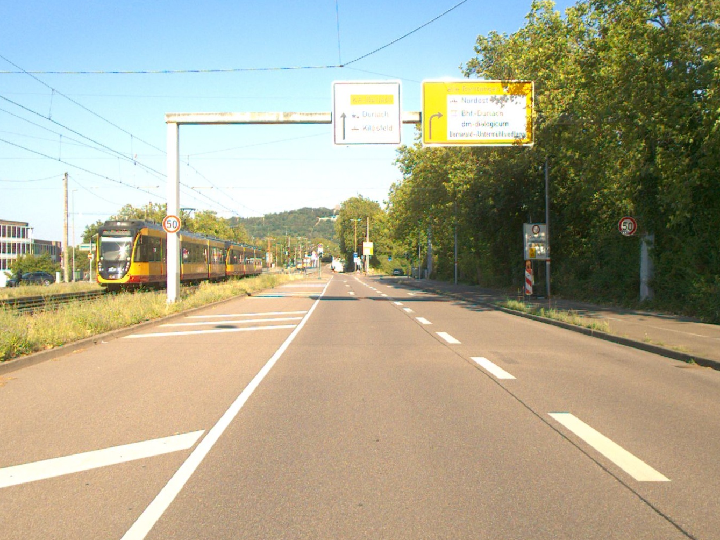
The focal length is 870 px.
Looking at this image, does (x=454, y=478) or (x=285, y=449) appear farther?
(x=285, y=449)

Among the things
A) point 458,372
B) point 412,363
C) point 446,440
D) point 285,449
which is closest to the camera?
point 285,449

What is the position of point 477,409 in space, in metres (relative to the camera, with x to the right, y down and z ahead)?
(1.28, 1.44, 9.41)

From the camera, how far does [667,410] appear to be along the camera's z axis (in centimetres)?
949

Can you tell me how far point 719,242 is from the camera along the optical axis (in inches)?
990

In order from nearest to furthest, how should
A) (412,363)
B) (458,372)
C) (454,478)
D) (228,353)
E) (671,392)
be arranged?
(454,478) < (671,392) < (458,372) < (412,363) < (228,353)

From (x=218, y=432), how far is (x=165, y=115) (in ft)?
72.7

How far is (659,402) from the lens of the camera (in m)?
10.1

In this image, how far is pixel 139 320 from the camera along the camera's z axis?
20028 millimetres

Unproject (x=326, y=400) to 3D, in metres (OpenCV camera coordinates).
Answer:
(-0.37, 1.40, 9.80)

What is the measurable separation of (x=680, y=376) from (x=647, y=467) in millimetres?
6315

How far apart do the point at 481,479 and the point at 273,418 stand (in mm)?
3068

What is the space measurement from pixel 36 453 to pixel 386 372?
6.12 metres

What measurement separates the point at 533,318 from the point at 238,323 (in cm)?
927

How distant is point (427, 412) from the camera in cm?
911

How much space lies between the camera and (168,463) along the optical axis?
673 cm

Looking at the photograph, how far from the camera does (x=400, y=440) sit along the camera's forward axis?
760cm

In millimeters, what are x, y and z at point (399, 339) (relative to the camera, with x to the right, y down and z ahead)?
(847, 1410, 18573)

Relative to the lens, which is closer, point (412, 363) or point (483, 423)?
point (483, 423)

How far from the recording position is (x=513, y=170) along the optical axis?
137ft

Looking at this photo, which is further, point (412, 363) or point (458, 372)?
point (412, 363)

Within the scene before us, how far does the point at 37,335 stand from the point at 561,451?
959 centimetres

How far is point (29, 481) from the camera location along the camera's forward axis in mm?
6107
